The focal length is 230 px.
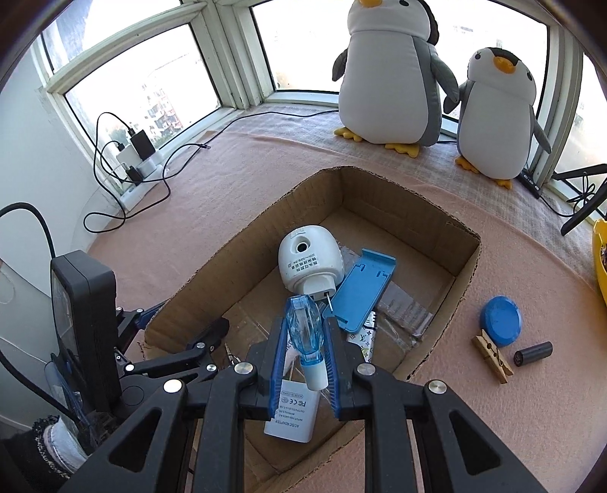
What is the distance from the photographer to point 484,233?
8.62 inches

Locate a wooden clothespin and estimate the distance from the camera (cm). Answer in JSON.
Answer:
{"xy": [491, 355], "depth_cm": 14.5}

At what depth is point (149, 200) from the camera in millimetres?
390

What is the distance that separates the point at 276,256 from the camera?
0.239 metres

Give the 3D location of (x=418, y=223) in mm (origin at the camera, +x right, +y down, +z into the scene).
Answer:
(107, -37, 200)

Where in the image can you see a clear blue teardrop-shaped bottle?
(304,328)

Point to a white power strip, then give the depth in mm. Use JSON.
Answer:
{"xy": [131, 197], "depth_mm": 382}

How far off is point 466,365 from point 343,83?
0.415 metres

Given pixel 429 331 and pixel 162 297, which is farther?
pixel 162 297

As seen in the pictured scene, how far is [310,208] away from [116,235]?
0.402 metres

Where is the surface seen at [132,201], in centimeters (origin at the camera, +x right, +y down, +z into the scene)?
(-36.4, -13.1, 38.6)

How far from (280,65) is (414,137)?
1.407 ft

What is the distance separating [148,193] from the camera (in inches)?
15.89

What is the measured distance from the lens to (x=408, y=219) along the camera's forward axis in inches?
8.14

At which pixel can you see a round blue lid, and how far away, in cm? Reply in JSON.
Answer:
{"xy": [501, 321], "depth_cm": 15.6}

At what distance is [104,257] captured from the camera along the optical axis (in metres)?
0.332

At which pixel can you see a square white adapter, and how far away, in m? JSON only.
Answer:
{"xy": [292, 415], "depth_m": 0.141}

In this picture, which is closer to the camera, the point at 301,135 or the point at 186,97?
the point at 301,135

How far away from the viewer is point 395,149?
1.068 ft

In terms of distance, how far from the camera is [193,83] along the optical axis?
43.5 centimetres

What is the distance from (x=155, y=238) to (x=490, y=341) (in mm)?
451

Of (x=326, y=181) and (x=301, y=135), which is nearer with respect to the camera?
(x=326, y=181)

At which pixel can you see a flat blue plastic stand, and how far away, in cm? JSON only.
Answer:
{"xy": [362, 290], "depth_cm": 19.7}
